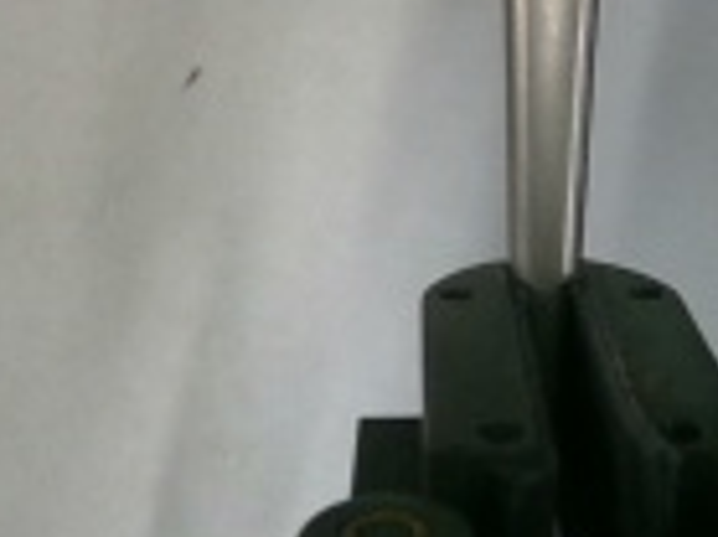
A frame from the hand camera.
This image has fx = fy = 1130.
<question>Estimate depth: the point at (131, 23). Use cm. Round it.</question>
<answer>16</answer>
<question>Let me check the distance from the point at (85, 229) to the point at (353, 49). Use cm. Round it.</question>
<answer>5</answer>
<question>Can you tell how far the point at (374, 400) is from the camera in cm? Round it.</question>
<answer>16</answer>
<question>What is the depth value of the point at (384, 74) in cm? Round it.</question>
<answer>17</answer>
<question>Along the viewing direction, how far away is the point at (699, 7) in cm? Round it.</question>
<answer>17</answer>
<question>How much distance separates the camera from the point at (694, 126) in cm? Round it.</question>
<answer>17</answer>
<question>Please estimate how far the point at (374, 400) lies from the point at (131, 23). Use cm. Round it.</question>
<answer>6</answer>
